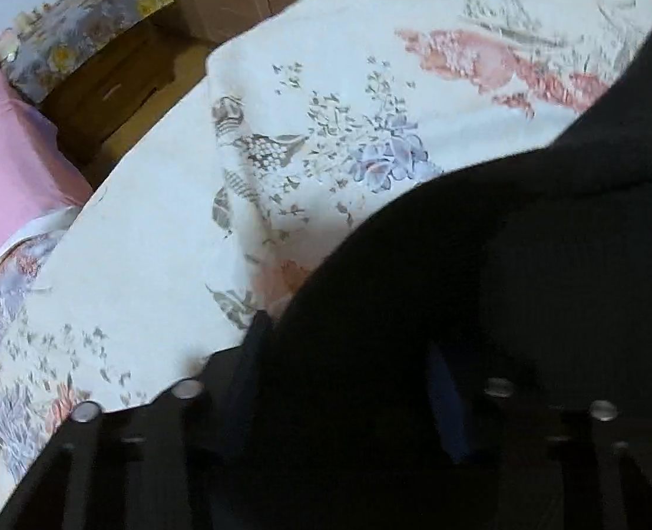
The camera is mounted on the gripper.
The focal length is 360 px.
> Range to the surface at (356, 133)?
13.2 centimetres
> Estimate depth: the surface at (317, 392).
9.9 centimetres
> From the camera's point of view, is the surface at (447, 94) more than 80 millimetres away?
yes
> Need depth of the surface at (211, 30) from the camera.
99.9 centimetres
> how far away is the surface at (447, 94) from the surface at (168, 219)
12.2 centimetres
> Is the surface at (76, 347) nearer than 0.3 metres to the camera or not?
yes
